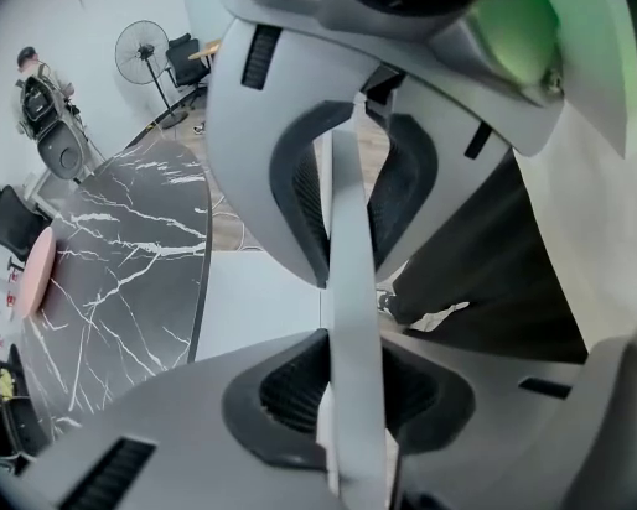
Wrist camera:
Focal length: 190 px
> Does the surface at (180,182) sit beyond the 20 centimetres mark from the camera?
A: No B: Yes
B
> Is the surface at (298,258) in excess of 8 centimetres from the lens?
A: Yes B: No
A
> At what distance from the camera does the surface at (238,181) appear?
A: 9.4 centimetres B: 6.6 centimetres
B
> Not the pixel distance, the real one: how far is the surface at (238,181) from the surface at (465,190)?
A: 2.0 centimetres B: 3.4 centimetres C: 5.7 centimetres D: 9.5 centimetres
D
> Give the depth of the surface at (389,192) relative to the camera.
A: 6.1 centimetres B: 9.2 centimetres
B
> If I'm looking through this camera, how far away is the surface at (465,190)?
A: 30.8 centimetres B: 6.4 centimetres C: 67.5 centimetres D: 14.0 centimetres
B
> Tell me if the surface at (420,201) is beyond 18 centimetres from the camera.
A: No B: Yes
A
